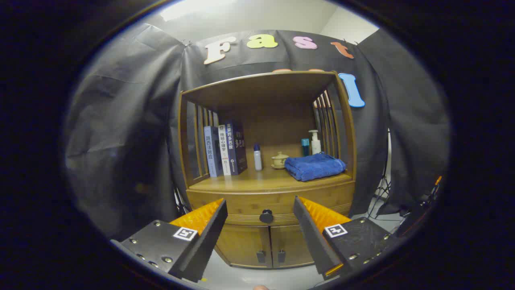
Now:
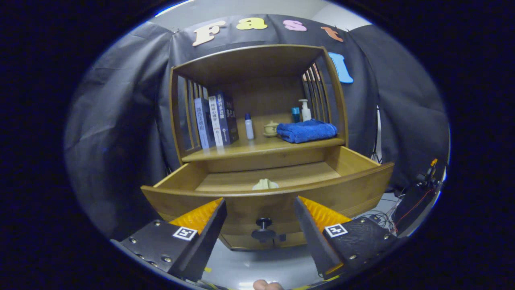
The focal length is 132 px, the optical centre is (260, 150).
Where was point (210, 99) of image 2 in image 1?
[219, 127]
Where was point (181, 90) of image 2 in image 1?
[191, 116]
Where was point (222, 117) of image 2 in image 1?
[231, 147]
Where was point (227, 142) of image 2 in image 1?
[235, 173]
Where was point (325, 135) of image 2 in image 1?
[332, 173]
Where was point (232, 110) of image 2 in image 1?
[241, 139]
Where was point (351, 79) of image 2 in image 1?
[362, 103]
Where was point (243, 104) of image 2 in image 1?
[253, 132]
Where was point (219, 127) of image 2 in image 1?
[227, 157]
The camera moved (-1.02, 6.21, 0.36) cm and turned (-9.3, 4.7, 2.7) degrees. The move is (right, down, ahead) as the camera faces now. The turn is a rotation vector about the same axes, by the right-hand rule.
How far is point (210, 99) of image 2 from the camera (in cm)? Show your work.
In image 1: (219, 127)
Lens distortion: too large to triangulate
Estimated depth ≈ 50.7 cm
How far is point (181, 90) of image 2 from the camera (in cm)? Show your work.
In image 1: (191, 116)
Lens distortion: too large to triangulate
Estimated depth ≈ 61.5 cm
